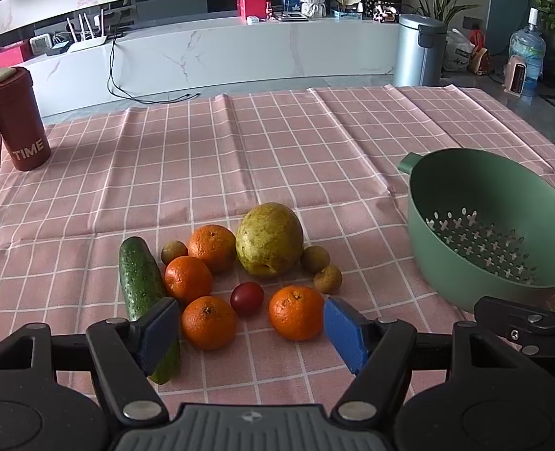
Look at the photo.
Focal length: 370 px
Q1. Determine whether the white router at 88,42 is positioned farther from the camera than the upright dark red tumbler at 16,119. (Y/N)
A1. Y

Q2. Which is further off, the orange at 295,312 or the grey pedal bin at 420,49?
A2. The grey pedal bin

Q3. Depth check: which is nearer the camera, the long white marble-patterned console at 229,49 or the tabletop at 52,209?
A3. The tabletop

